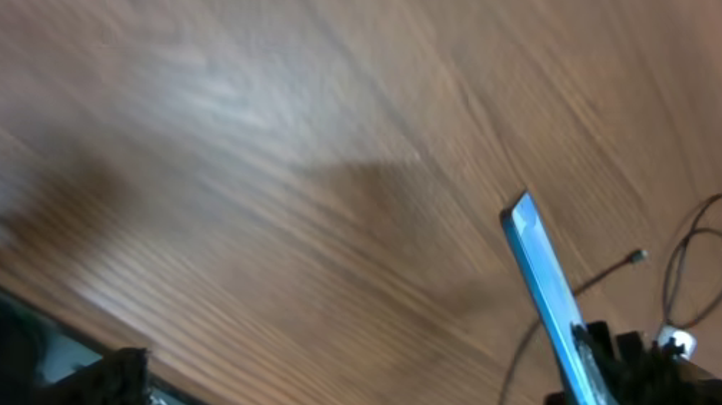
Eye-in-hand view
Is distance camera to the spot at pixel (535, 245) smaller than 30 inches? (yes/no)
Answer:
Yes.
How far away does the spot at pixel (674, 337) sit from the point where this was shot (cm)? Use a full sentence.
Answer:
Seen from the camera, the spot at pixel (674, 337) lies at a depth of 65.4 centimetres.
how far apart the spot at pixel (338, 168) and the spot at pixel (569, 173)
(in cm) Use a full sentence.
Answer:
distance from the spot at pixel (338, 168) to the spot at pixel (569, 173) is roughly 28.3 centimetres
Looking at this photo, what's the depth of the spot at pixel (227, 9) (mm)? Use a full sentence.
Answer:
Seen from the camera, the spot at pixel (227, 9) lies at a depth of 340 millimetres.
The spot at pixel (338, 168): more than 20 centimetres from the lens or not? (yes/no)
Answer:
Yes.
